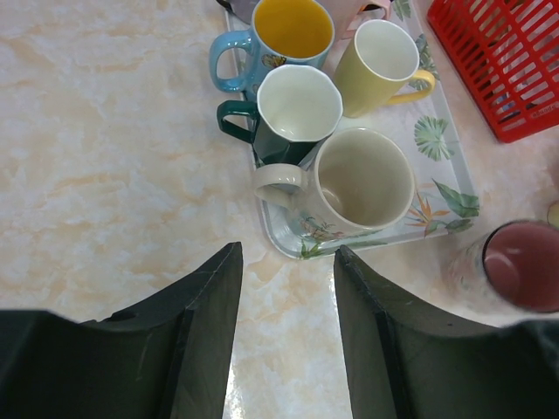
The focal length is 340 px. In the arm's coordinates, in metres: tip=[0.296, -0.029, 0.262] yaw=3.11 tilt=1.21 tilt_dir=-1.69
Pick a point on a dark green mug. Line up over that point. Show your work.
Dark green mug: pixel (295, 111)
Spot straight below the gripper: (235, 297)
Error right in the image ≈ 0.043 m
Error up in the image ≈ 0.179 m
Image right, in the arm's axes = (cos(yaw), sin(yaw)) = (cos(3.11), sin(3.11)) = (-1.000, 0.032)
Image up, in the arm's axes = (-sin(yaw), cos(yaw)) = (-0.032, -1.000)
Move = error right · image right + error up · image up = 0.043 · (-1.000, 0.032) + 0.179 · (-0.032, -1.000) = (-0.049, -0.178) m
Goal = tip + move = (0.296, -0.029) + (-0.049, -0.178) = (0.247, -0.207) m
Distance to move = √((-0.049)² + (-0.178)²) = 0.185 m
Lined up before moving (within 0.02 m)? 0.185 ≥ 0.02, so no
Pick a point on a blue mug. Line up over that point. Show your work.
Blue mug: pixel (290, 30)
Spot straight below the gripper: (235, 297)
Error right in the image ≈ 0.037 m
Error up in the image ≈ 0.283 m
Image right, in the arm's axes = (cos(yaw), sin(yaw)) = (cos(3.11), sin(3.11)) = (-1.000, 0.032)
Image up, in the arm's axes = (-sin(yaw), cos(yaw)) = (-0.032, -1.000)
Move = error right · image right + error up · image up = 0.037 · (-1.000, 0.032) + 0.283 · (-0.032, -1.000) = (-0.046, -0.282) m
Goal = tip + move = (0.296, -0.029) + (-0.046, -0.282) = (0.250, -0.311) m
Distance to move = √((-0.046)² + (-0.282)²) = 0.286 m
Lined up before moving (within 0.02 m)? 0.286 ≥ 0.02, so no
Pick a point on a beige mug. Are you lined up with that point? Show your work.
Beige mug: pixel (355, 188)
Spot straight below the gripper: (235, 297)
Error right in the image ≈ 0.119 m
Error up in the image ≈ 0.115 m
Image right, in the arm's axes = (cos(yaw), sin(yaw)) = (cos(3.11), sin(3.11)) = (-1.000, 0.032)
Image up, in the arm's axes = (-sin(yaw), cos(yaw)) = (-0.032, -1.000)
Move = error right · image right + error up · image up = 0.119 · (-1.000, 0.032) + 0.115 · (-0.032, -1.000) = (-0.123, -0.111) m
Goal = tip + move = (0.296, -0.029) + (-0.123, -0.111) = (0.173, -0.140) m
Distance to move = √((-0.123)² + (-0.111)²) = 0.166 m
Lined up (within 0.02 m)? 0.166 ≥ 0.02, so no
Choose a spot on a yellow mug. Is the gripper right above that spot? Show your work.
Yellow mug: pixel (379, 61)
Spot straight below the gripper: (235, 297)
Error right in the image ≈ 0.150 m
Error up in the image ≈ 0.274 m
Image right, in the arm's axes = (cos(yaw), sin(yaw)) = (cos(3.11), sin(3.11)) = (-1.000, 0.032)
Image up, in the arm's axes = (-sin(yaw), cos(yaw)) = (-0.032, -1.000)
Move = error right · image right + error up · image up = 0.150 · (-1.000, 0.032) + 0.274 · (-0.032, -1.000) = (-0.159, -0.269) m
Goal = tip + move = (0.296, -0.029) + (-0.159, -0.269) = (0.137, -0.298) m
Distance to move = √((-0.159)² + (-0.269)²) = 0.312 m
Lined up (within 0.02 m)? 0.312 ≥ 0.02, so no
